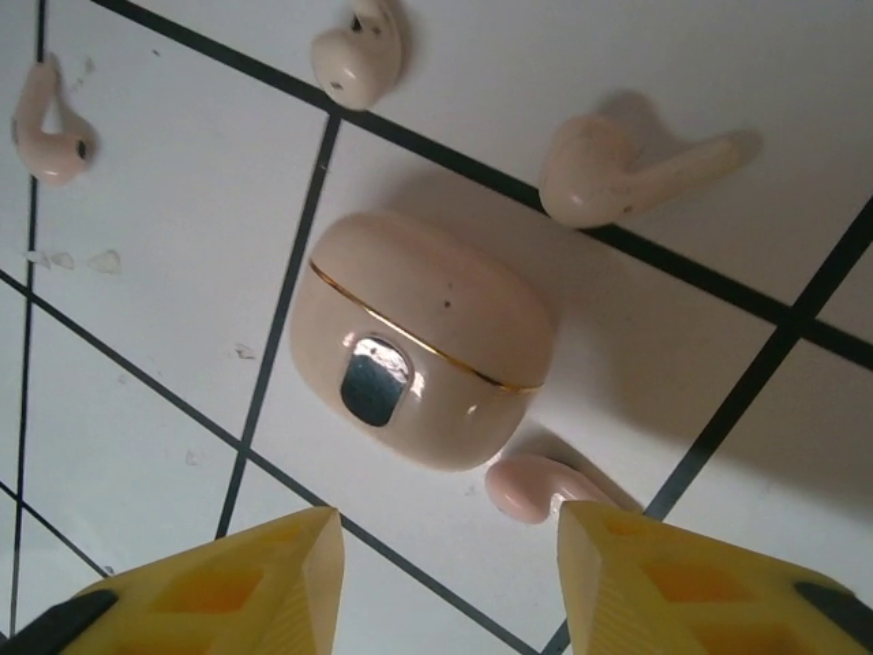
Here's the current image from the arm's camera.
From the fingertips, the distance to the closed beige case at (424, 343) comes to 3.3 centimetres.
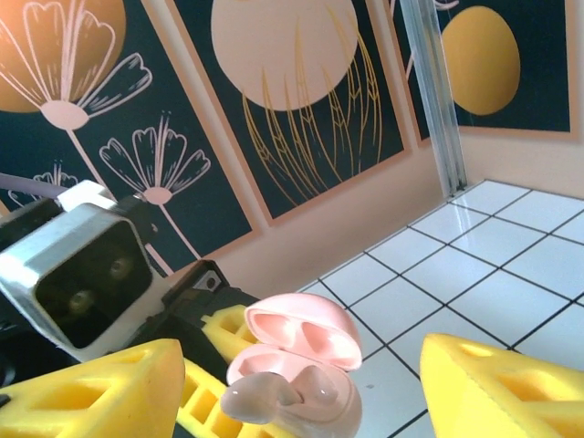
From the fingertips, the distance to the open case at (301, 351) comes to 4.1 centimetres.
